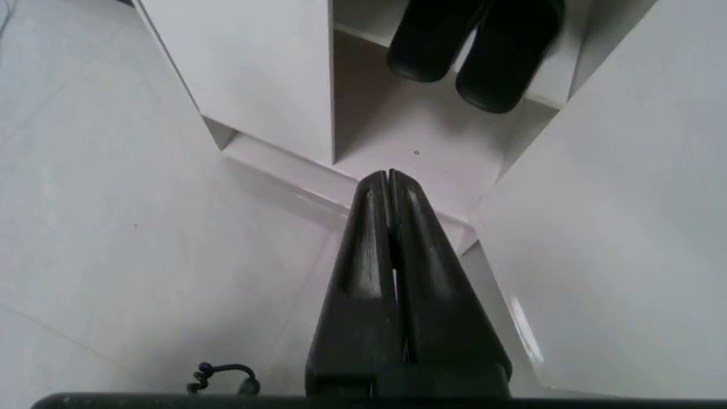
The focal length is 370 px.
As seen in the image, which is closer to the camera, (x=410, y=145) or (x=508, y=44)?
(x=508, y=44)

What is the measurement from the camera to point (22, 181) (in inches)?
32.61

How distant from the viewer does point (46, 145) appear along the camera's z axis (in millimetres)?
859

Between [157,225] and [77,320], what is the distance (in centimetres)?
23.0

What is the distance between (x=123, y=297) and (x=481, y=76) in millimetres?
767

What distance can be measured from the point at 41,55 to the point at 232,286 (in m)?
0.825

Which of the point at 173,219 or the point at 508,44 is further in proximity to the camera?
the point at 173,219

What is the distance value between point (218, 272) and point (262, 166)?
245 millimetres

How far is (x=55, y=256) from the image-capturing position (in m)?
0.770

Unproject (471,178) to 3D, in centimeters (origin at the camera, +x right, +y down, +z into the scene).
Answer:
(20.7, -4.1, 68.0)

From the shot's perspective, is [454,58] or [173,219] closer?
[454,58]

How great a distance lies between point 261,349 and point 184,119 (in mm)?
564

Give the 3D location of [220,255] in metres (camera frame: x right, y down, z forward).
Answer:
(-0.286, 0.112, 0.770)

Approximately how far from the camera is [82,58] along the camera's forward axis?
965 millimetres

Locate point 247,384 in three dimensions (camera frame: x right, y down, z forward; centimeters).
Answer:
(-20.6, 33.8, 68.1)

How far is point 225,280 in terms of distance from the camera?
753mm

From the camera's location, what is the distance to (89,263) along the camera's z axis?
30.11 inches

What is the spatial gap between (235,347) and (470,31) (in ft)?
2.194

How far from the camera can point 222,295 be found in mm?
743

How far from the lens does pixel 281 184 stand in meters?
0.810

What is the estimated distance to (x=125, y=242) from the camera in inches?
30.68
